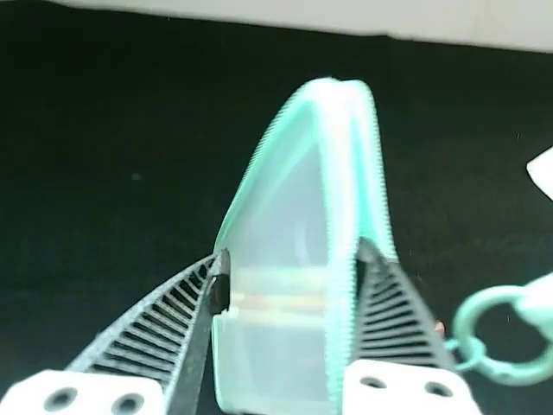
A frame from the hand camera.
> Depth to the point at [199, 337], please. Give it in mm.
105 mm
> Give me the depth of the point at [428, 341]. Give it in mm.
87 mm
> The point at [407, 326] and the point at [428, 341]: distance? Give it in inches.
0.3 in
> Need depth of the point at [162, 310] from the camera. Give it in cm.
10.3 cm
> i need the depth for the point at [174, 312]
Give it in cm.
10.2 cm
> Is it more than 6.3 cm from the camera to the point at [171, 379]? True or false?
True
